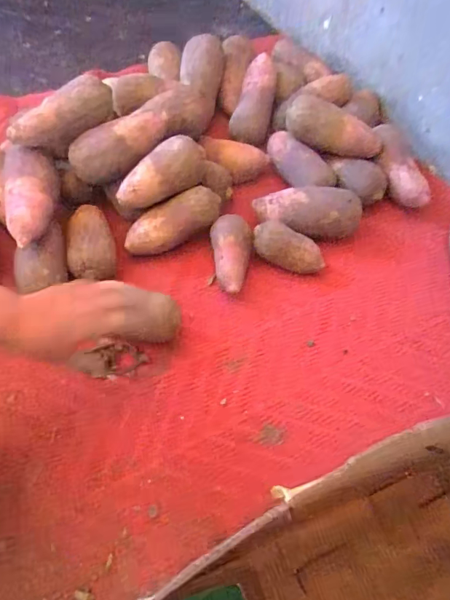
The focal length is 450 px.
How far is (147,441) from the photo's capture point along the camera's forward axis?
56.5cm

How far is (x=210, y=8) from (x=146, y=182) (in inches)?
25.22

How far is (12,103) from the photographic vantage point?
79.5 centimetres

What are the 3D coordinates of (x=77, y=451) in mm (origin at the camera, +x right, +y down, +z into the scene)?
(-184, 189, 556)

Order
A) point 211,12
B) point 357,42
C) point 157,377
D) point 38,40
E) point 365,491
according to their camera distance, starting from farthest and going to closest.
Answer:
point 211,12 > point 38,40 > point 357,42 > point 157,377 > point 365,491

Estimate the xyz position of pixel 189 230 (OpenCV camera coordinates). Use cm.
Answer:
(-5.2, -10.2, 65.2)

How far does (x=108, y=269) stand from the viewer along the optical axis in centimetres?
63.8

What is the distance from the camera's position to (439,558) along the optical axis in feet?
1.61

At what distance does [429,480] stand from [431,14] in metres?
0.69

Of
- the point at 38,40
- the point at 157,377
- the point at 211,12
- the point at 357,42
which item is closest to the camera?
the point at 157,377

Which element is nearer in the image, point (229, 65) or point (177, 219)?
point (177, 219)

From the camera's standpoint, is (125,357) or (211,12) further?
(211,12)

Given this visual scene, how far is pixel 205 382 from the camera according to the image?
0.60 m

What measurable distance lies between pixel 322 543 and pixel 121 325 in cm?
33.7

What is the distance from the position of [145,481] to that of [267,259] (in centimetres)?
34.4

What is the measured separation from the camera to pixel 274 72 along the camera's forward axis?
0.79m

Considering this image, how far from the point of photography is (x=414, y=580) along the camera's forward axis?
48.5 cm

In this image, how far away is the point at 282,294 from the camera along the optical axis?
66.8 centimetres

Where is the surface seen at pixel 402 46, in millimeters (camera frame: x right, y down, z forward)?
(299, -427, 753)

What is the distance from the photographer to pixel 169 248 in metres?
0.66

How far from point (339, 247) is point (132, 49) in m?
0.71

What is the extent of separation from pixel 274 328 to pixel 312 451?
0.18 m

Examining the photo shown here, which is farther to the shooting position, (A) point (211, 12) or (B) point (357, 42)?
(A) point (211, 12)
